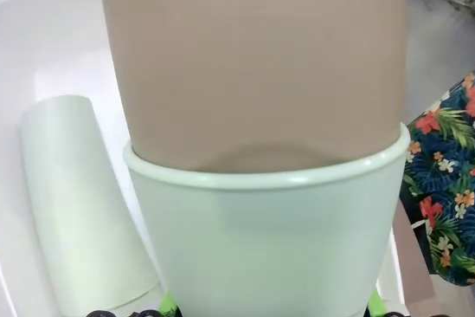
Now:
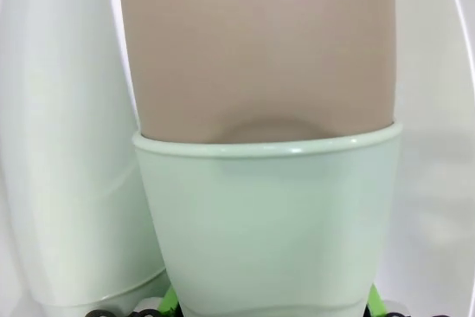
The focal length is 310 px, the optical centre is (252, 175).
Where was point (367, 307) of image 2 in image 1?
on the gripper
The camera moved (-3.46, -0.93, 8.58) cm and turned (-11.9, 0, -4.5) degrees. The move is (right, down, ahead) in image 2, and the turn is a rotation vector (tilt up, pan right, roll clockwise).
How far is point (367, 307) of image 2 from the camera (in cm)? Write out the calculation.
Same point in image 1: it moves with the camera, so can't triangulate
Estimated depth ~ 9.7 cm
